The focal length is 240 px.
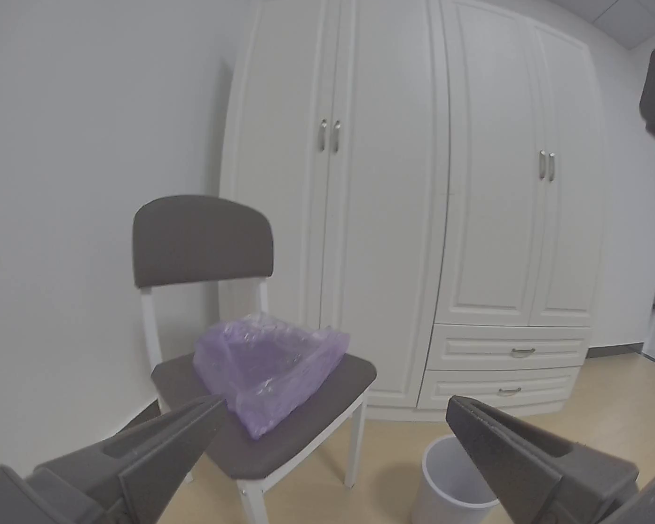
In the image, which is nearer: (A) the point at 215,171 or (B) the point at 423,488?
(B) the point at 423,488

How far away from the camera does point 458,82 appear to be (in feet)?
2.23

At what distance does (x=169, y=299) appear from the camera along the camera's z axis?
86.2cm

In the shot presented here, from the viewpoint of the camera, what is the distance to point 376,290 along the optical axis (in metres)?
0.80

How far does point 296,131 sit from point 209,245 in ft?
1.62

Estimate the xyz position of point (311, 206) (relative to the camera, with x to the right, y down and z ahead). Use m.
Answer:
(-0.055, -0.183, 0.798)

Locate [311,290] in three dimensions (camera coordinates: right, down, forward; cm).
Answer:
(-5.7, 9.9, 83.0)

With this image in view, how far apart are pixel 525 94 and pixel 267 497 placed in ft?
5.23

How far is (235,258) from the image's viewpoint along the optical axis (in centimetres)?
61.5

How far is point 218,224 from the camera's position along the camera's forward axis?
57.3 centimetres

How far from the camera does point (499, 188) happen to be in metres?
0.71

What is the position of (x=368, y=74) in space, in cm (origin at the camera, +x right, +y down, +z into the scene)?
(13.8, -65.3, 72.2)

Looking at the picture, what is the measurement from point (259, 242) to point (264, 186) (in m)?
0.25

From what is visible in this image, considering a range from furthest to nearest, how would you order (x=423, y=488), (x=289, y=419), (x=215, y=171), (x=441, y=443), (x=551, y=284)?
(x=215, y=171) → (x=551, y=284) → (x=441, y=443) → (x=423, y=488) → (x=289, y=419)

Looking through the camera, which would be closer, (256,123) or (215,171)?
(256,123)

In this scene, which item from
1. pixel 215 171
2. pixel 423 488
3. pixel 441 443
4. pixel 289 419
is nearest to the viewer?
pixel 289 419

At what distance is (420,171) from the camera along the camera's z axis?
2.425ft

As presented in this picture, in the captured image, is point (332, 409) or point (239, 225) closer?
point (332, 409)

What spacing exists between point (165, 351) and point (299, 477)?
0.69 metres

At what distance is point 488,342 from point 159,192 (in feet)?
4.28

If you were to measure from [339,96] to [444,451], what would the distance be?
3.691 feet

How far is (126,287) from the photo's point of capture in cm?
65.6

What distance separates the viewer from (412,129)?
726 millimetres
